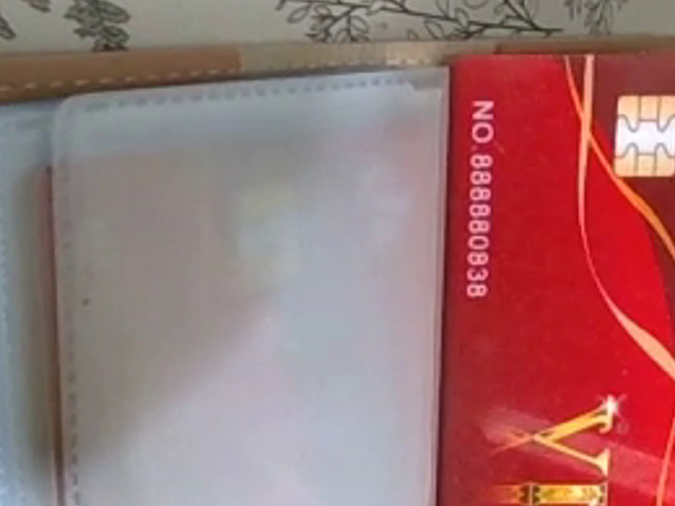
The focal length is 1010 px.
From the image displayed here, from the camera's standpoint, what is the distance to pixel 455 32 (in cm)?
14.9

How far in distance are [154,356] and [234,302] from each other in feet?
0.04

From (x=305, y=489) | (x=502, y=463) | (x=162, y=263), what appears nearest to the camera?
(x=162, y=263)

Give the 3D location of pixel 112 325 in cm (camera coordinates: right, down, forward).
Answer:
(-2.2, 0.7, 9.9)

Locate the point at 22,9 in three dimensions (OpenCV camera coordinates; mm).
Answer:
(-32, -25, 101)

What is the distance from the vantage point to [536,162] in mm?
135

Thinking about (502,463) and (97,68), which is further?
(502,463)

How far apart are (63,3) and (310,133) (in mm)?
30

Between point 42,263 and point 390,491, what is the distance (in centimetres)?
6.1

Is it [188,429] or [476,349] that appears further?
[476,349]

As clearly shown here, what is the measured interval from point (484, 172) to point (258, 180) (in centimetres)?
3.8

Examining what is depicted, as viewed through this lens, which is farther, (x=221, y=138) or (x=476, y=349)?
(x=476, y=349)

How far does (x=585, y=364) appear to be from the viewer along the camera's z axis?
143 millimetres

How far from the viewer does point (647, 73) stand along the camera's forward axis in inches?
5.29

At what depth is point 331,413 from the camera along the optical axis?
0.12 m

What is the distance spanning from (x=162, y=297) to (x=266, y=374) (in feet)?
0.06

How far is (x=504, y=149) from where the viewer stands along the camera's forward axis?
5.27 inches

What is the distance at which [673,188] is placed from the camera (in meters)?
0.14

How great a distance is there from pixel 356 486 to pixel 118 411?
3.9 cm

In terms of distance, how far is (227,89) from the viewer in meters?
0.10

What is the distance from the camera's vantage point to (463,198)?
13.6 cm

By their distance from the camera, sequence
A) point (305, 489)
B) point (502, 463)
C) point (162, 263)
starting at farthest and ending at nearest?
point (502, 463), point (305, 489), point (162, 263)

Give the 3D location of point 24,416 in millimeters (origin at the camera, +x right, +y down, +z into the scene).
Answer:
(-30, 16, 94)
